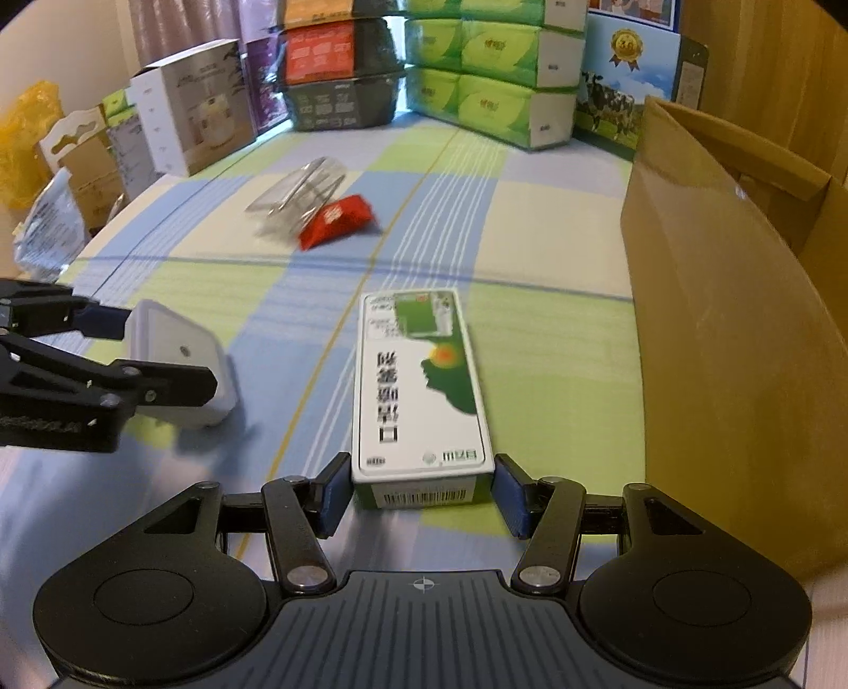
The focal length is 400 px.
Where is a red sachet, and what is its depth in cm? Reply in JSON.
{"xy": [349, 213], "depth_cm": 29.9}
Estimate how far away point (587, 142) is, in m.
0.460
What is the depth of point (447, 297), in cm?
21.4
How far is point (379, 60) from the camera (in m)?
0.426
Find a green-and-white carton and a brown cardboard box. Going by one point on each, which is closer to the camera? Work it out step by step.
Green-and-white carton: at (422, 448), depth ~ 13.9 cm
Brown cardboard box: at (740, 297), depth ~ 10.1 cm
Compare the depths: 10.1 < 13.9
Answer: brown cardboard box
